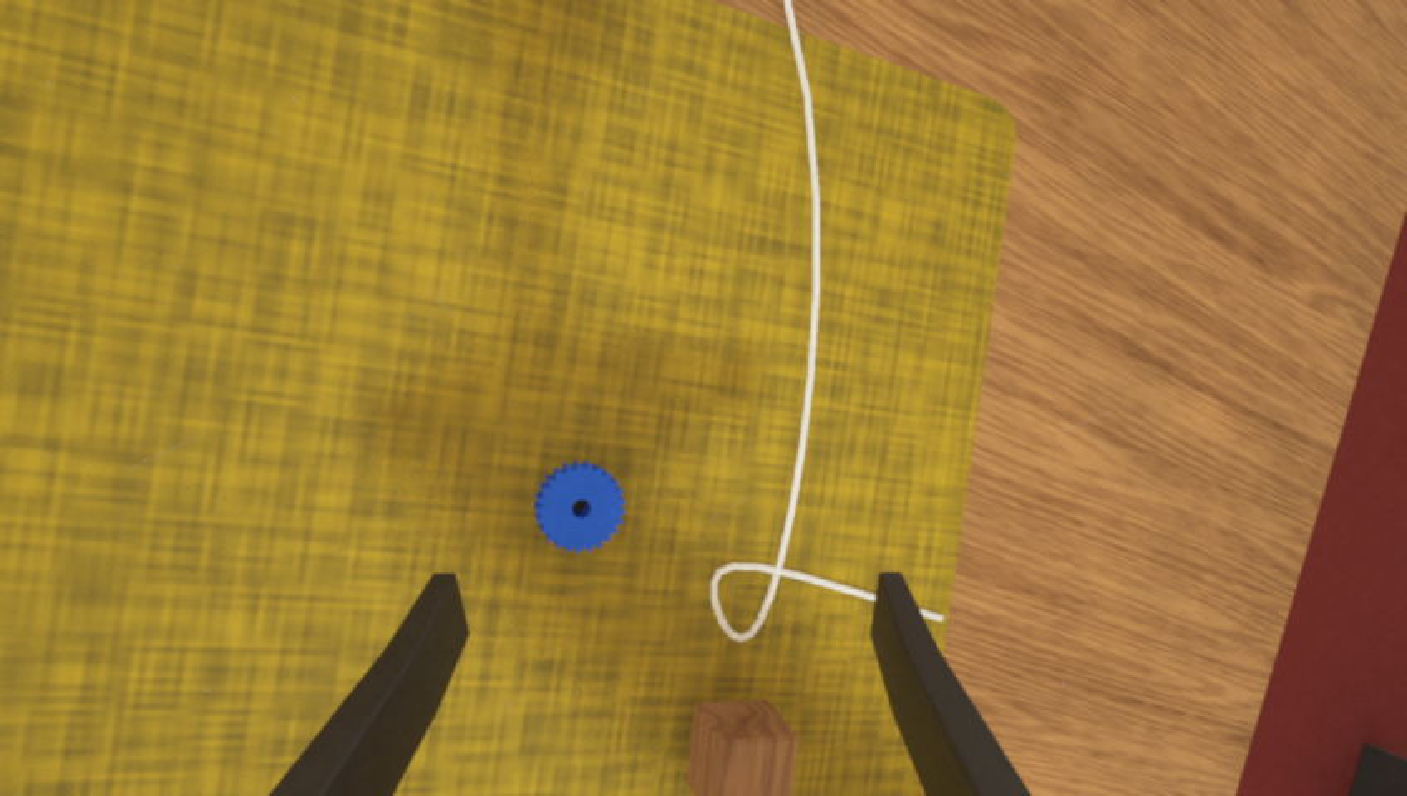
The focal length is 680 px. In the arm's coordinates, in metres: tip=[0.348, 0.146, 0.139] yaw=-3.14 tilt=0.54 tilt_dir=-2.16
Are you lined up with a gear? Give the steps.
Gear: at (579, 521)
Going straight down, the gripper lands at: (594, 512)
Gap right in the image ≈ -0.006 m
Gap up in the image ≈ -0.003 m
Image right, in the arm's axes = (cos(yaw), sin(yaw)) = (cos(-3.14), sin(-3.14)) = (-1.000, -0.002)
Image up, in the arm's axes = (-sin(yaw), cos(yaw)) = (0.002, -1.000)
Move = gap right × image right + gap up × image up = -0.006 × (-1.000, -0.002) + (-0.003) × (0.002, -1.000) = (0.006, 0.003) m
Goal = tip + move = (0.348, 0.146) + (0.006, 0.003) = (0.354, 0.149) m
Length of the move = √(0.006² + 0.003²) = 0.007 m
Lined up (within 0.02 m)? 0.007 < 0.02, so yes
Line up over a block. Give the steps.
Block: at (740, 750)
Going straight down, the gripper lands at: (594, 512)
Gap right in the image ≈ 0.054 m
Gap up in the image ≈ -0.094 m
Image right, in the arm's axes = (cos(yaw), sin(yaw)) = (cos(-3.14), sin(-3.14)) = (-1.000, -0.002)
Image up, in the arm's axes = (-sin(yaw), cos(yaw)) = (0.002, -1.000)
Move = gap right × image right + gap up × image up = 0.054 × (-1.000, -0.002) + (-0.094) × (0.002, -1.000) = (-0.054, 0.094) m
Goal = tip + move = (0.348, 0.146) + (-0.054, 0.094) = (0.294, 0.240) m
Length of the move = √((-0.054)² + 0.094²) = 0.108 m
Lined up before moving (within 0.02 m)? 0.108 ≥ 0.02, so no
